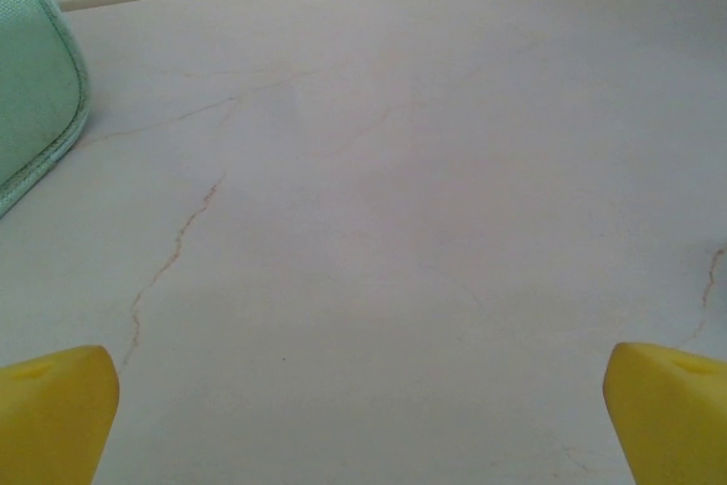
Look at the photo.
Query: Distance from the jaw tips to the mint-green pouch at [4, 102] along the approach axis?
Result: Along the gripper's pointing direction, the mint-green pouch at [4, 102] lies ahead of the fingertips by 14.8 cm.
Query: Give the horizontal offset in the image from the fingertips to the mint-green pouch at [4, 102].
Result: The sideways correction needed to align the end effector with the mint-green pouch at [4, 102] is 16.3 cm to the left.
